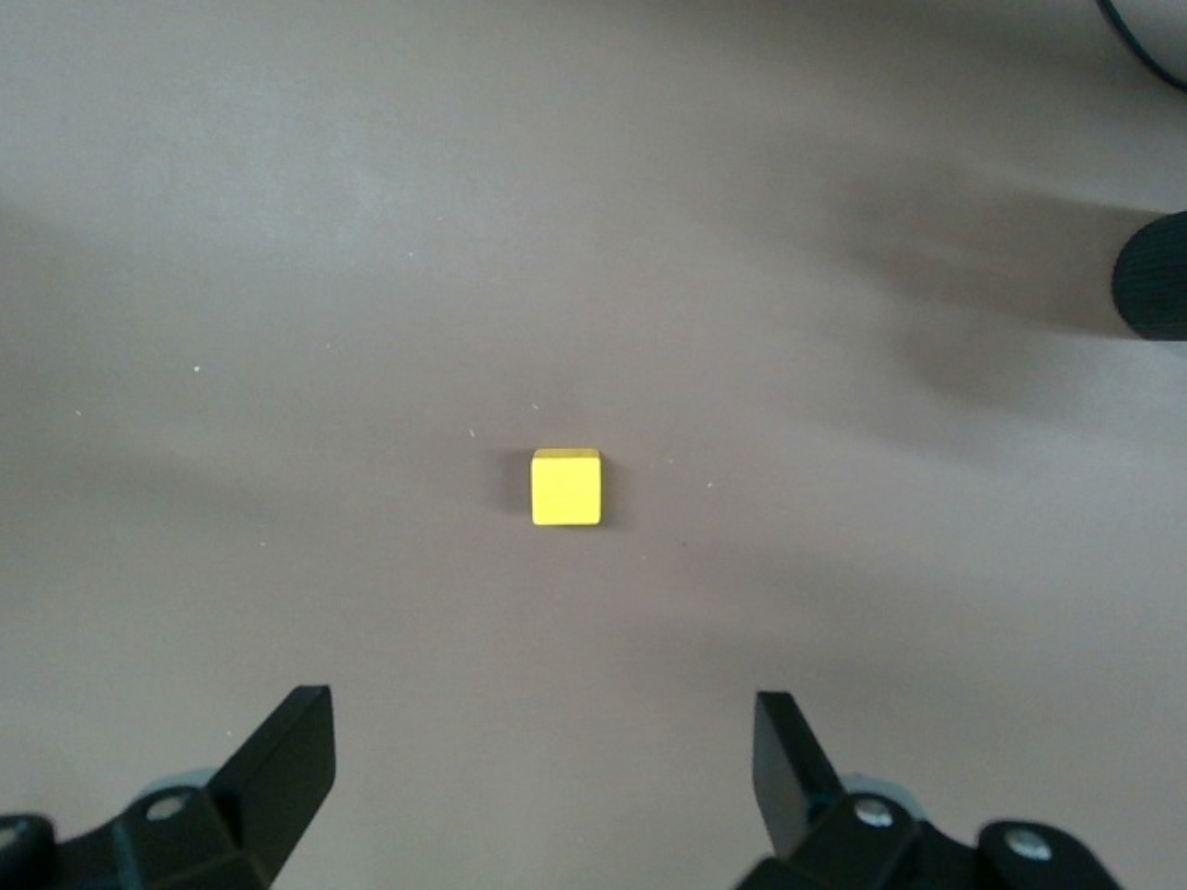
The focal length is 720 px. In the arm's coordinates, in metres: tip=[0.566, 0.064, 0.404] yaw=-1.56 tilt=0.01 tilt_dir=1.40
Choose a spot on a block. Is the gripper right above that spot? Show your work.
Block: at (568, 486)
Going straight down, the gripper lands at: (582, 474)
Error right in the image ≈ -0.010 m
Error up in the image ≈ -0.009 m
Image right, in the arm's axes = (cos(yaw), sin(yaw)) = (cos(-1.56), sin(-1.56)) = (0.011, -1.000)
Image up, in the arm's axes = (-sin(yaw), cos(yaw)) = (1.000, 0.011)
Move = error right × image right + error up × image up = -0.010 × (0.011, -1.000) + (-0.009) × (1.000, 0.011) = (-0.009, 0.010) m
Target = tip + move = (0.566, 0.064) + (-0.009, 0.010) = (0.557, 0.074) m
Distance to move = √((-0.009)² + 0.010²) = 0.013 m
Lined up (within 0.02 m)? 0.013 < 0.02, so yes
